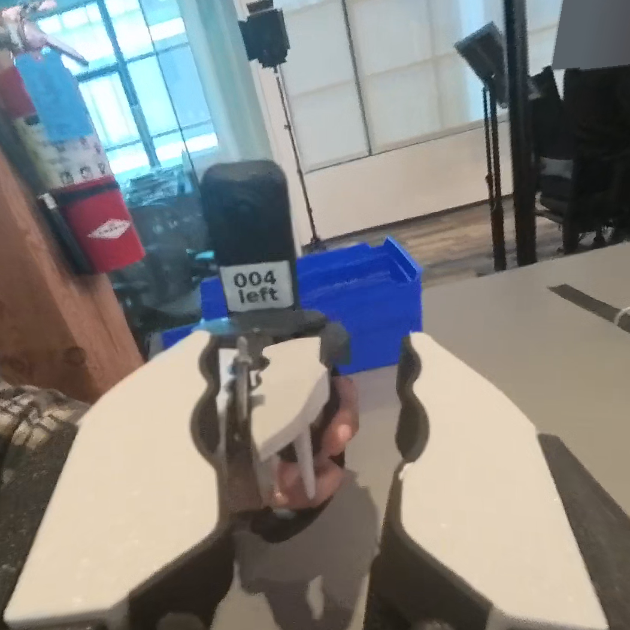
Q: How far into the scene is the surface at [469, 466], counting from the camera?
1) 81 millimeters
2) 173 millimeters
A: 1)
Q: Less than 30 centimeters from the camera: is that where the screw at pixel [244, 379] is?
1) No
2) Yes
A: 2)
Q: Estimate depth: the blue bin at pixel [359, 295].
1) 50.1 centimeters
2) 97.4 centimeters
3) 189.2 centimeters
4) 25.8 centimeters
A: 1)
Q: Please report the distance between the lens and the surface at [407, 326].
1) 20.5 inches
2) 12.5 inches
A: 1)
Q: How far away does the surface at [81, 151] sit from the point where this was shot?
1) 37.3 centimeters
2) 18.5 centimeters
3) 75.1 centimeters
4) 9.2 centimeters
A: 3)
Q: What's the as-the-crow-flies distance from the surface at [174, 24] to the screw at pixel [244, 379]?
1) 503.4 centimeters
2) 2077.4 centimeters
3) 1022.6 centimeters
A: 1)
